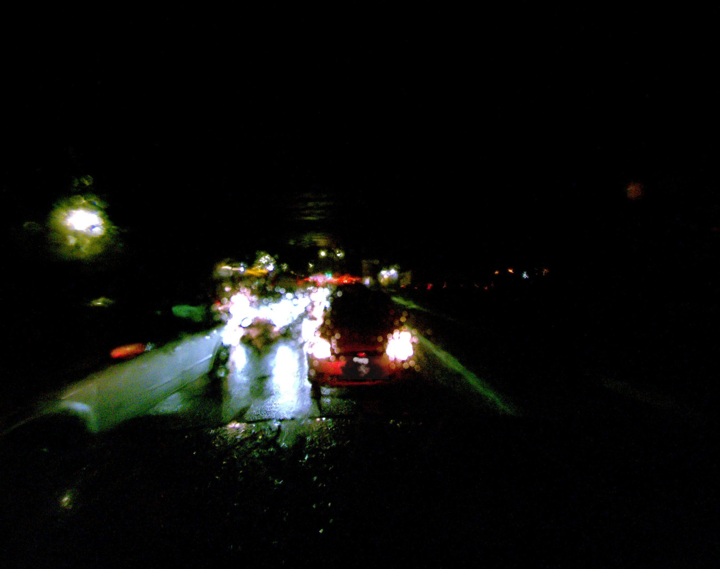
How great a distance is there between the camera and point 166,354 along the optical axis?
317 centimetres

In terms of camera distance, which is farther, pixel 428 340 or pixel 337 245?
pixel 337 245

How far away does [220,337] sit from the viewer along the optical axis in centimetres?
438

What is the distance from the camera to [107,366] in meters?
2.39

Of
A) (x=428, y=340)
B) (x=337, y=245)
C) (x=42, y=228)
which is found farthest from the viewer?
(x=337, y=245)

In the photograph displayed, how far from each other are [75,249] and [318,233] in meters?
11.2

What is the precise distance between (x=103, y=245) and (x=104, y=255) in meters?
0.47

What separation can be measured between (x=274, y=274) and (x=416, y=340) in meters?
12.8

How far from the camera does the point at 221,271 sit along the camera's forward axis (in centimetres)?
2216

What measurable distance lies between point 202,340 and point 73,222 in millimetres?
12315

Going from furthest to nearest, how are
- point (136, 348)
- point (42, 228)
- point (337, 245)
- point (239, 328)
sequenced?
point (337, 245), point (42, 228), point (239, 328), point (136, 348)

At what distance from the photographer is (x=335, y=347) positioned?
367cm

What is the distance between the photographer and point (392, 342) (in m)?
3.75

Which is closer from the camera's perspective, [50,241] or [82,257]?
[50,241]

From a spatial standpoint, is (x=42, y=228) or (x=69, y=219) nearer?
(x=42, y=228)

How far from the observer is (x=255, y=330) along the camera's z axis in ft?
26.5

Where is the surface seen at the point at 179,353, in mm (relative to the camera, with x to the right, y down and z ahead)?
(-2389, 871, 3329)

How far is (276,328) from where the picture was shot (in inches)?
326

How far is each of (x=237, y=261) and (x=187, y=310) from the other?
23.7 m

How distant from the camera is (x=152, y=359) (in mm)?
2893

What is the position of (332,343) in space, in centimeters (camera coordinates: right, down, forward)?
(-43, 83, 378)

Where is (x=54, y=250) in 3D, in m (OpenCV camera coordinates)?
(-12.02, -1.45, 9.92)

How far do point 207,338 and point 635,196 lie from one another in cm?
584
